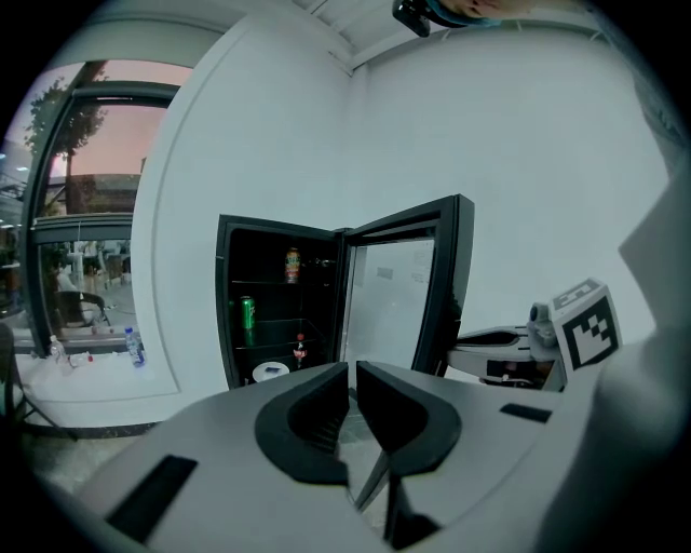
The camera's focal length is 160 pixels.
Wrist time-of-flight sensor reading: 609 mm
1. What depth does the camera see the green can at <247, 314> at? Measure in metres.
Around 0.539 metres.
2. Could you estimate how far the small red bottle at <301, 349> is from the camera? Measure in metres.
Roughly 0.655 metres.
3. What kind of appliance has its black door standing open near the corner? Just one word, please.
Fridge
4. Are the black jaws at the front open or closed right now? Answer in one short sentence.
The jaws are almost closed, with only a narrow gap between them.
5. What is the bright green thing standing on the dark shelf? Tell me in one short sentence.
It is a green drink can.
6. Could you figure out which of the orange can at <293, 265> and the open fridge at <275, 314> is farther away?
The open fridge is farther.
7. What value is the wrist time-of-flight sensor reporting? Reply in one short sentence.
The wrist time-of-flight sensor reads 609 mm.
